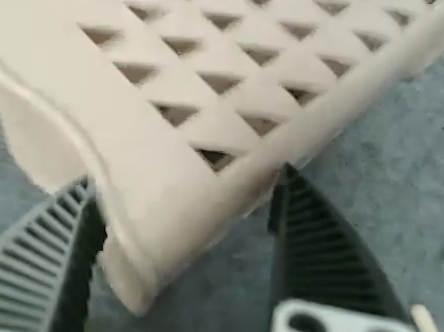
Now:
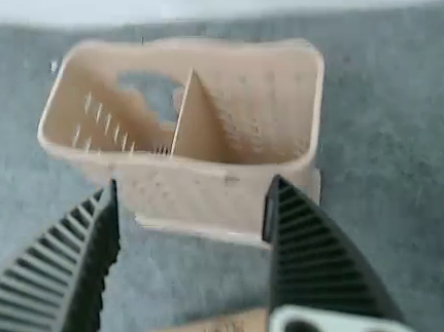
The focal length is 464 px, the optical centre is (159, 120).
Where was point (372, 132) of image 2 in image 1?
hidden
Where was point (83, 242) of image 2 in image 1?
on the gripper
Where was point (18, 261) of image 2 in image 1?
on the gripper
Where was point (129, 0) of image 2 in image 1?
out of view
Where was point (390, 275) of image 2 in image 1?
out of view
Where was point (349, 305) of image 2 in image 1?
on the gripper
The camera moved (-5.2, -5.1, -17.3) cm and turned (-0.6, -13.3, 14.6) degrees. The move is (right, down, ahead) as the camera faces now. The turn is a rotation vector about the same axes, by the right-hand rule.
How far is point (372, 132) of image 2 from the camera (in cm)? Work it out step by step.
In image 1: hidden, so can't triangulate
Depth by eye ≈ 38.0 cm
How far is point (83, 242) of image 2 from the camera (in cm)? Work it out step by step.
In image 1: it moves with the camera, so can't triangulate
Depth by eye ≈ 10.1 cm
